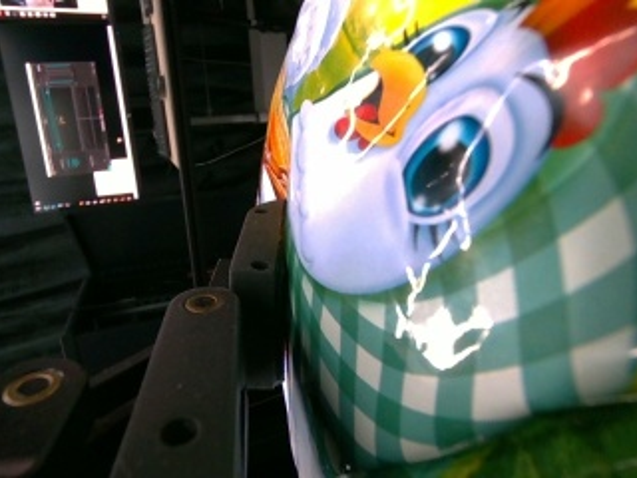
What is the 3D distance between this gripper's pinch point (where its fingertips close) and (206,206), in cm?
183.7

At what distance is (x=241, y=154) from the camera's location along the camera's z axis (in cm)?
198.1

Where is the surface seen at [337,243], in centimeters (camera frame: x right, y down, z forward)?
(0.3, 0.1, 7.8)

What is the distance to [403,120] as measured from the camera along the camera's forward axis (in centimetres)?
6.9

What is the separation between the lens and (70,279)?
2.13 meters

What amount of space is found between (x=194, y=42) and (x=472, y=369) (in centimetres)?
207.8

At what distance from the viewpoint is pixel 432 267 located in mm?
63

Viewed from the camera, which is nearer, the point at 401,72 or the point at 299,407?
the point at 401,72

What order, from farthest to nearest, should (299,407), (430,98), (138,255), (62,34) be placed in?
(138,255), (62,34), (299,407), (430,98)

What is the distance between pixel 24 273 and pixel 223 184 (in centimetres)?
107.5

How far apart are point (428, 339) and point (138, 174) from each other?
69.27 inches

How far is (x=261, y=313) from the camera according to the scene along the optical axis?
93mm

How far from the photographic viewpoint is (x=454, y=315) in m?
0.06

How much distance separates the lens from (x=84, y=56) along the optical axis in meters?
1.52

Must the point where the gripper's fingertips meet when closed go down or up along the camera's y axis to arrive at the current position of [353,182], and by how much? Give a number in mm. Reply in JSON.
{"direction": "up", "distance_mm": 18}

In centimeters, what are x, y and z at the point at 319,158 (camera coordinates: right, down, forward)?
(0.0, -1.6, 8.7)

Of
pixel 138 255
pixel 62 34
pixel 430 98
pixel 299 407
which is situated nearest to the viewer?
pixel 430 98

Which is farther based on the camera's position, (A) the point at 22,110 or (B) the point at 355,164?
(A) the point at 22,110

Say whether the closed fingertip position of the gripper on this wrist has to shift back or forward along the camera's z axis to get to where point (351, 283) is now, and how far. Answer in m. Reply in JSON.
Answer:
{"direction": "back", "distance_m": 0.039}

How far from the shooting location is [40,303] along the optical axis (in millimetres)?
2113

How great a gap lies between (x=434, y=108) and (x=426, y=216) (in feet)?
0.05

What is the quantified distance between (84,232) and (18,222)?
0.56m

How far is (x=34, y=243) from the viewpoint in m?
2.06

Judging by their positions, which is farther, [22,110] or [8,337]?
[8,337]

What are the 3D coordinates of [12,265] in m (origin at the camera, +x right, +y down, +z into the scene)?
(-1.468, 0.130, 2.047)

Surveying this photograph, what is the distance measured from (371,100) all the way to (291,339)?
52 mm

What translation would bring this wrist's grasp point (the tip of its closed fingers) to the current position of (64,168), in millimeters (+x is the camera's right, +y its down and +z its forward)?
(-942, -268, 1459)
